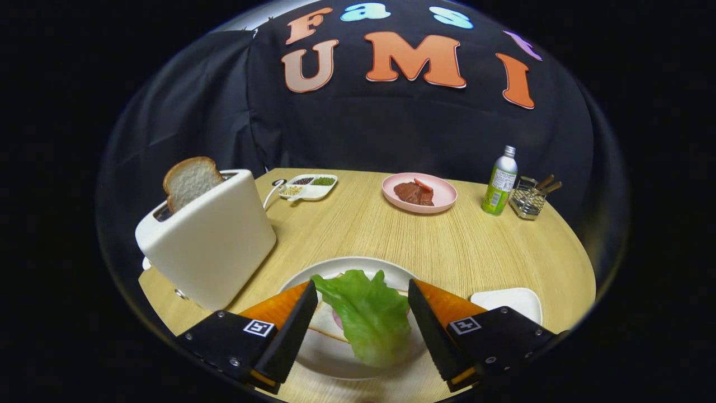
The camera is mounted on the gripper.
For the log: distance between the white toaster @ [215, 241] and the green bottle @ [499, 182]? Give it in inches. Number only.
21.7
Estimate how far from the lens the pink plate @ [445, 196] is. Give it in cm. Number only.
47.2
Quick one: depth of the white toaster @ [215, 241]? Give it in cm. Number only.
17.1
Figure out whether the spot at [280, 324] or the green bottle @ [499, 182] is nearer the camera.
spot at [280, 324]
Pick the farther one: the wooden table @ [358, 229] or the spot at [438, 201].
spot at [438, 201]
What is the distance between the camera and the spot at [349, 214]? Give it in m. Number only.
0.418
